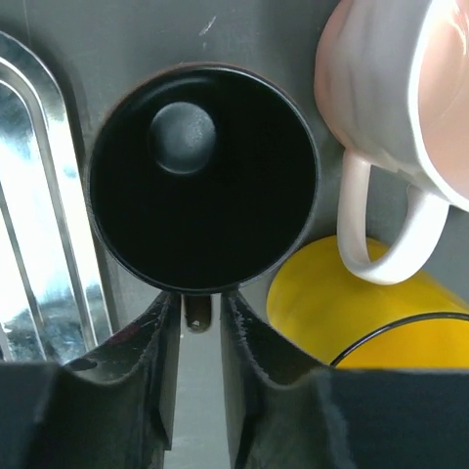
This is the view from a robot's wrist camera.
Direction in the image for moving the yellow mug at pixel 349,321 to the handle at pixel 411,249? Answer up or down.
up
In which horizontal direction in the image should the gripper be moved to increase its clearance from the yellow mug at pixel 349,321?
left
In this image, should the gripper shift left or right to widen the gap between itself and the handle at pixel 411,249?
left
